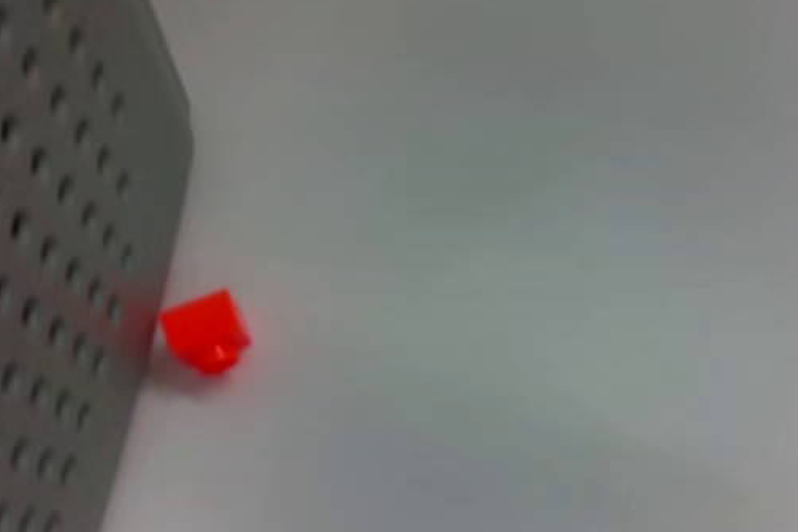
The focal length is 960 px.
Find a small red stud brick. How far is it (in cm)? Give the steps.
Pixel: (205, 328)
Opposite edges: (193, 301), (221, 373)
Size in the image = sqrt((221 - 193)^2 + (373 - 301)^2) = 77 px
True size ≈ 1.8 cm
Depth = focal length * true size / size in the image = 960 * 1.8 / 77 = 22.4 cm
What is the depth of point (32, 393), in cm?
15.6
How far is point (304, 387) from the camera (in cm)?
21.5
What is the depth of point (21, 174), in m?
0.140
